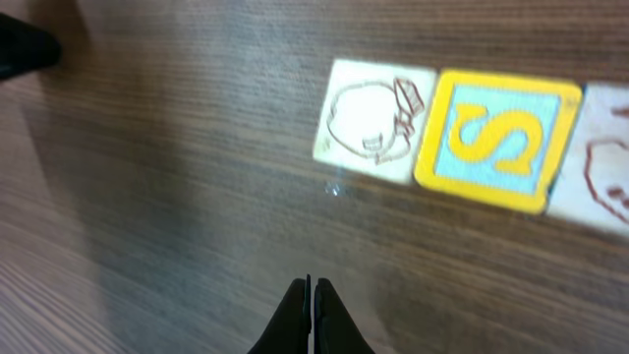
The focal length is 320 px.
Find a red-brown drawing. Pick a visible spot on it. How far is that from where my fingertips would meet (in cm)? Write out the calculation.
Where the fingertips would meet: at (310, 293), depth ≈ 9.5 cm
Red-brown drawing: at (376, 107), depth ≈ 8.8 cm
Forward = object depth − fingertip depth = 8.8 − 9.5 = -0.7 cm
Right of the fingertips ≈ 1.8 cm
Down from the fingertips ≈ -5.4 cm
Straight-line distance = √(forward² + right² + down²) = √((-0.7)² + 1.8² + (-5.4)²) = 5.7 cm
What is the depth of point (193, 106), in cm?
15.6
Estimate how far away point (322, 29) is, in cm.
12.6
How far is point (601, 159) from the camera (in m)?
0.068
